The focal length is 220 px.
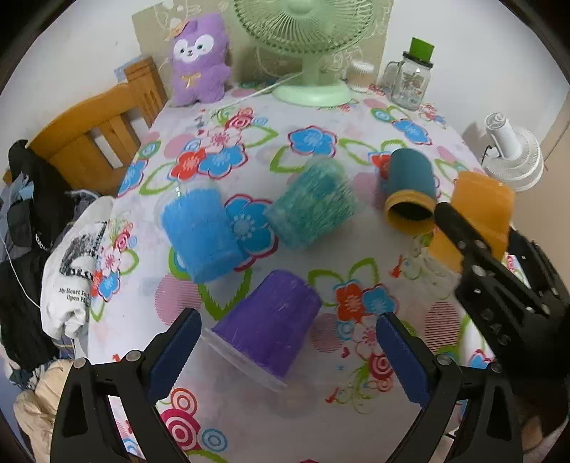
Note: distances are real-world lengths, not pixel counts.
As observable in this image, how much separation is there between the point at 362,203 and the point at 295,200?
0.11 meters

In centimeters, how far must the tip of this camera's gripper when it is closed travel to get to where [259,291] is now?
3.8

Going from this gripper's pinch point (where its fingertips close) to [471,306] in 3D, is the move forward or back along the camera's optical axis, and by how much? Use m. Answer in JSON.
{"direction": "back", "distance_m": 0.055}

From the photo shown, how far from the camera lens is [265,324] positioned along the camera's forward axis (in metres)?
0.14

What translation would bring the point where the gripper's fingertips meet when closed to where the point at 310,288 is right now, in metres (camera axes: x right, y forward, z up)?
(0.018, 0.033, 0.004)

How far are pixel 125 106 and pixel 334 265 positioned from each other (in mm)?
624

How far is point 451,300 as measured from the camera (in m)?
0.20

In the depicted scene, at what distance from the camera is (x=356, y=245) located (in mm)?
232

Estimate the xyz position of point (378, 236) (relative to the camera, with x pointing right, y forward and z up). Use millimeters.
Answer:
(105, 236, 13)

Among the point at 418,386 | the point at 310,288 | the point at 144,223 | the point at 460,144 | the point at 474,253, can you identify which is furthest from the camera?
the point at 460,144

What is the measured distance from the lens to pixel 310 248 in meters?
0.23

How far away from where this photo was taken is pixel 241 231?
23.9 centimetres

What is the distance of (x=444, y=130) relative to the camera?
357mm

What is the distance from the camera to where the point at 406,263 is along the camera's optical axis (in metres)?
0.22

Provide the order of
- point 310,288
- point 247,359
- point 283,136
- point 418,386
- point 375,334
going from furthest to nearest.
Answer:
point 283,136 → point 375,334 → point 310,288 → point 247,359 → point 418,386

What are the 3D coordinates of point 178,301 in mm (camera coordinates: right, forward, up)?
(-114, 205, -56)

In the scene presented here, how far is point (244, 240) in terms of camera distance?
0.23 metres

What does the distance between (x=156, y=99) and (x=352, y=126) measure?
0.47m

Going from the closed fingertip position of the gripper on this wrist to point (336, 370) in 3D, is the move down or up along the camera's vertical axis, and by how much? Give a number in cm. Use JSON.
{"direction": "down", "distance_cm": 7.9}

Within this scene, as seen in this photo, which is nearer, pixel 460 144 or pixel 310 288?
pixel 310 288

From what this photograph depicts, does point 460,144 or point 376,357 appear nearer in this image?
point 376,357

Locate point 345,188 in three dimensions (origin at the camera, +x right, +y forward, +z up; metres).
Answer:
(0.051, 0.183, 0.052)

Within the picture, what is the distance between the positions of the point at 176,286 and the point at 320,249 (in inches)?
6.31

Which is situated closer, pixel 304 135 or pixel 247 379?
pixel 247 379

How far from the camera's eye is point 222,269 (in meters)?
0.20

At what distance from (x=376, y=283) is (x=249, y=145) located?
0.860 feet

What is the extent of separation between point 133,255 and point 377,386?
31.3cm
